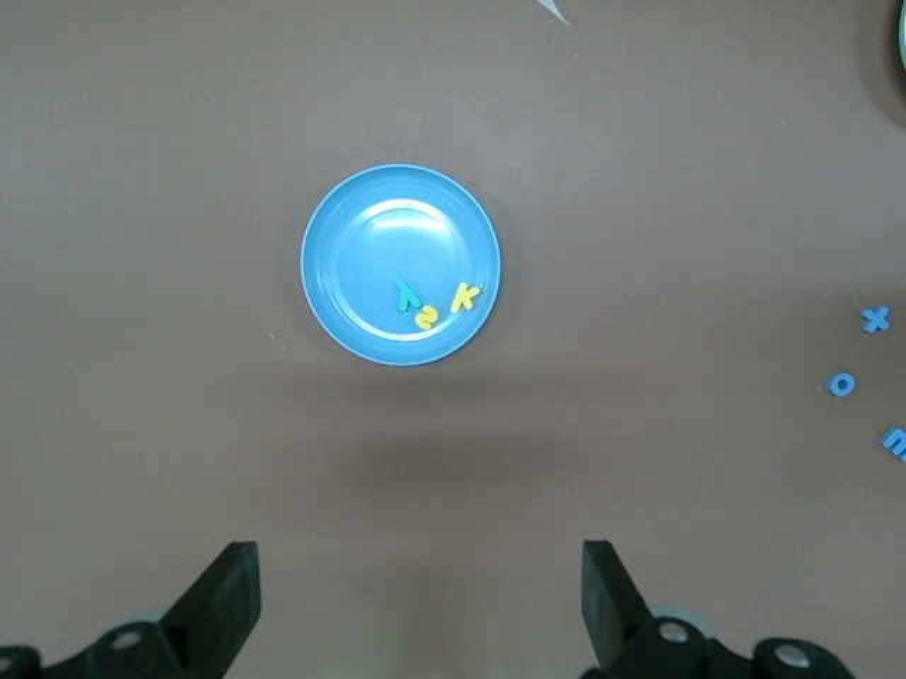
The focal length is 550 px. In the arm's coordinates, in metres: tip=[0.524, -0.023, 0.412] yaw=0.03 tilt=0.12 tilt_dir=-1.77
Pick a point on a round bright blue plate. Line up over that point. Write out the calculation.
Round bright blue plate: at (354, 268)
Where the gripper would land: (457, 327)
Offset right in the picture ≈ -0.104 m
Offset up in the picture ≈ 0.062 m
Picture right, in the arm's axes = (cos(yaw), sin(yaw)) = (cos(0.03), sin(0.03)) = (1.000, 0.030)
Picture up, in the arm's axes = (-sin(yaw), cos(yaw)) = (-0.030, 1.000)
Move = offset right × picture right + offset up × picture up = -0.104 × (1.000, 0.030) + 0.062 × (-0.030, 1.000) = (-0.106, 0.059) m
New position = tip + move = (0.524, -0.023) + (-0.106, 0.059) = (0.418, 0.036) m
Distance to move = √((-0.106)² + 0.059²) = 0.121 m
Already lined up (within 0.02 m)? 0.121 ≥ 0.02, so no
